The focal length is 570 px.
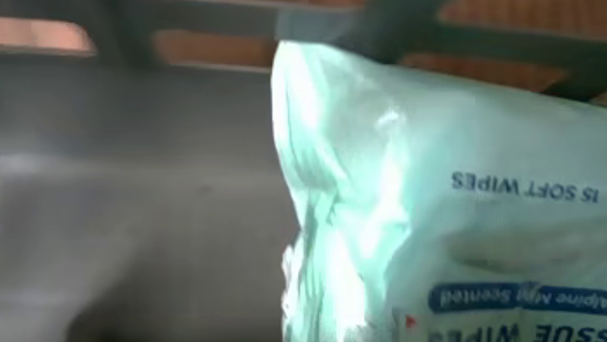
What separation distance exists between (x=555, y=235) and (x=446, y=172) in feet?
0.071

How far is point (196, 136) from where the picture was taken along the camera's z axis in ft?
0.351

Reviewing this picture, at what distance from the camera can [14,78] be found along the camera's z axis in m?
0.100

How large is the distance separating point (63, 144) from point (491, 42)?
7.6 centimetres

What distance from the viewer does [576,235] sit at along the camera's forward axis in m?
0.087

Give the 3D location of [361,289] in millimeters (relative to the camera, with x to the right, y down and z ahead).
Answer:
(8, 17, 79)

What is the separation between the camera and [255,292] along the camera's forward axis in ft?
0.352

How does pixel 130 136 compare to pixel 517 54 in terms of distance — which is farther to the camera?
pixel 130 136

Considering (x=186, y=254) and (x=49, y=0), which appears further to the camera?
(x=186, y=254)

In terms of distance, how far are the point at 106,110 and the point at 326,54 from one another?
4.5 cm

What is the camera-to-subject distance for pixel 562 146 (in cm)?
8.6

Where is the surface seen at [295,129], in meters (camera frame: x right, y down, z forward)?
(-0.001, -0.006, 0.086)

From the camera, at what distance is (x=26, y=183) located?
0.104 metres

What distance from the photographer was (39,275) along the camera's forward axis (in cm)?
10.3

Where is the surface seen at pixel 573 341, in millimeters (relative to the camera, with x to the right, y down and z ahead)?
(43, 27, 88)

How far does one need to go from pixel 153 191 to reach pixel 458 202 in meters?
0.056

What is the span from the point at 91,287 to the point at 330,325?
0.160ft

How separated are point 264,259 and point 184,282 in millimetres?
16

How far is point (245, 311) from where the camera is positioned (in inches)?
4.21

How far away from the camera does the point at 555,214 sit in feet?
0.283

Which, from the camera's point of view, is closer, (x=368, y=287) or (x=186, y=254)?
(x=368, y=287)
